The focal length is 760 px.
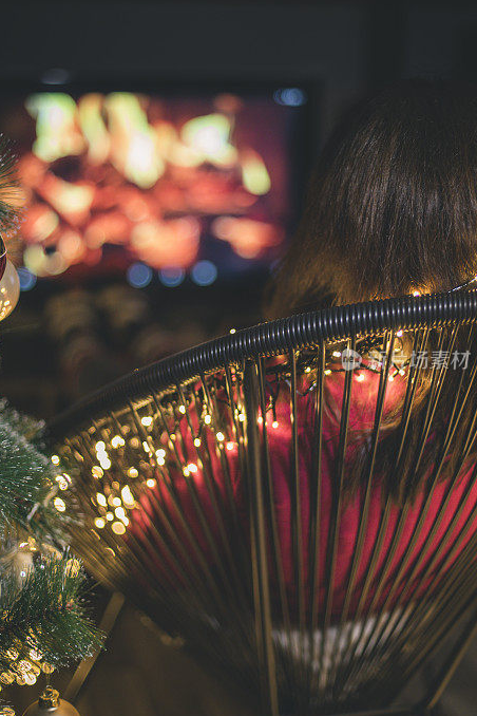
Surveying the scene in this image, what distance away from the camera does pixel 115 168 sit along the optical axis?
2783mm

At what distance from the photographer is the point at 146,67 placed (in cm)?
286

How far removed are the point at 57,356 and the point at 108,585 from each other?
1855 millimetres

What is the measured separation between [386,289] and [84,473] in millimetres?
402

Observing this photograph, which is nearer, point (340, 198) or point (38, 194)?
point (340, 198)

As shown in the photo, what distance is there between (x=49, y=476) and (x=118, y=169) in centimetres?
218

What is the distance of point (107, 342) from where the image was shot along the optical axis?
2784 mm

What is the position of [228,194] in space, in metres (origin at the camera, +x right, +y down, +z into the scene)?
(-0.04, -0.63, 2.92)

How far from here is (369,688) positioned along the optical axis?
3.12ft

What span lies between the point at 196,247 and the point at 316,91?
75 cm

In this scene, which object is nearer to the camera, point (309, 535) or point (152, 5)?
point (309, 535)

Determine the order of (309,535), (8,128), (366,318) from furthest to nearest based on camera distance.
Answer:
1. (8,128)
2. (309,535)
3. (366,318)

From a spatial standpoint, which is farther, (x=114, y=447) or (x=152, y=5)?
(x=152, y=5)

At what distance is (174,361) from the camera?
28.3 inches

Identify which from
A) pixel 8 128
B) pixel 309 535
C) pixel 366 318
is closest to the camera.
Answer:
pixel 366 318

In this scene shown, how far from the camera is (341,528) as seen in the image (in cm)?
81

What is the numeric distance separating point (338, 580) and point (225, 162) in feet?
7.44

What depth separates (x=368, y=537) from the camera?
2.72 feet

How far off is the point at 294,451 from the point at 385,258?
256mm

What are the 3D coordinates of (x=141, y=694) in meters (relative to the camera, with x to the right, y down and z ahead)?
(-0.17, 0.60, 1.35)

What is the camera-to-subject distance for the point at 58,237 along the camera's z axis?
2770 millimetres

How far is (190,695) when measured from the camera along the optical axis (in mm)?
1351

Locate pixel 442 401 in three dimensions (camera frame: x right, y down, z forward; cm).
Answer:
(20, 4, 75)
